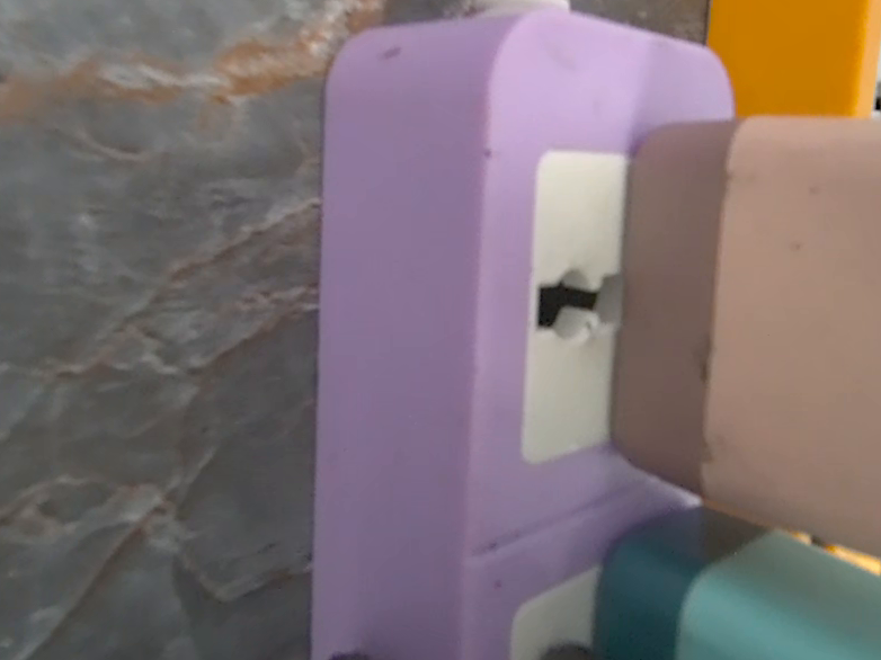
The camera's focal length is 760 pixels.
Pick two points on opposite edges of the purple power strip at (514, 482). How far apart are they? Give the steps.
True span ≈ 4.6 cm
Edge pixels: (317, 477), (667, 487)
Span in the image = √((667 - 317)² + (487 - 477)²) = 350 px
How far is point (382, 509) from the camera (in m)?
0.091
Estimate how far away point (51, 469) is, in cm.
8.3
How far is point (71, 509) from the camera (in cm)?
8.5
